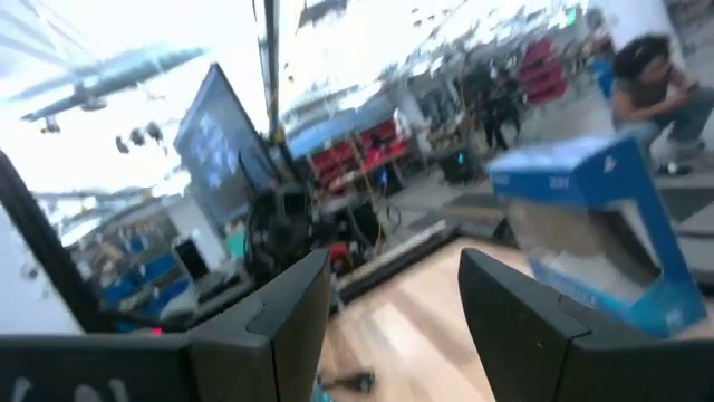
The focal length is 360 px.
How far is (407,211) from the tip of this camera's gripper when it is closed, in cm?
506.4

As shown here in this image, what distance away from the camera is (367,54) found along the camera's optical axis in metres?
5.082

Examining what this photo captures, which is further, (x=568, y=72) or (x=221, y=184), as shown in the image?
(x=568, y=72)

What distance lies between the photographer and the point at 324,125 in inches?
209.45

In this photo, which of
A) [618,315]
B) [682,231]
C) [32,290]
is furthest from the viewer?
[32,290]

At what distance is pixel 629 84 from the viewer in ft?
8.524

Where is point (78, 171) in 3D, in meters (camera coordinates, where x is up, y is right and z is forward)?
(0.355, -3.224, 4.068)

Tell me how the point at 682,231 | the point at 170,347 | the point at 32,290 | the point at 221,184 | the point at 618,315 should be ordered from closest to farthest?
the point at 170,347, the point at 618,315, the point at 221,184, the point at 682,231, the point at 32,290

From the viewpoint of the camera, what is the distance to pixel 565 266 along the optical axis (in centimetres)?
40.8

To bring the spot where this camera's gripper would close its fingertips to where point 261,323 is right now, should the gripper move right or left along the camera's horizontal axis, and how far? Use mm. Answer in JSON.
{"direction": "left", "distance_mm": 28}

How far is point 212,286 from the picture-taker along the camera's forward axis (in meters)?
1.174

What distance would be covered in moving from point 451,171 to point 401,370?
4994 millimetres

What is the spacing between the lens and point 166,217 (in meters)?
4.865

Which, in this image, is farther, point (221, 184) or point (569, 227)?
point (221, 184)

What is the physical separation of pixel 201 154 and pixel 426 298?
1063mm

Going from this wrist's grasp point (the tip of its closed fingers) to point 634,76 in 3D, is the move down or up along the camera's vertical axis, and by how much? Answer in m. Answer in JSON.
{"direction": "up", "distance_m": 0.924}

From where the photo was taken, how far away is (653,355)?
43mm

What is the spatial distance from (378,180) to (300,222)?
4.893m

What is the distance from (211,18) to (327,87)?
1917 mm

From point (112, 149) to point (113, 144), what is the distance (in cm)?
6.5

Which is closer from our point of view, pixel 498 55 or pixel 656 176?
pixel 656 176

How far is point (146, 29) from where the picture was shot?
343.0 centimetres

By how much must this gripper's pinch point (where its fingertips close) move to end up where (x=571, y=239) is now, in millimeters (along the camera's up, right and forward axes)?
(-19, 205, 262)

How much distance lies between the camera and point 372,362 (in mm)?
516

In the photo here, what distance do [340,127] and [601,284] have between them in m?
5.164

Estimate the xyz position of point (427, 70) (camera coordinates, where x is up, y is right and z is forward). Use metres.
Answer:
(1.899, 0.939, 5.213)

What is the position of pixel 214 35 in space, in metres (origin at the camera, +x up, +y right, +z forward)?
(1.694, -1.497, 3.639)
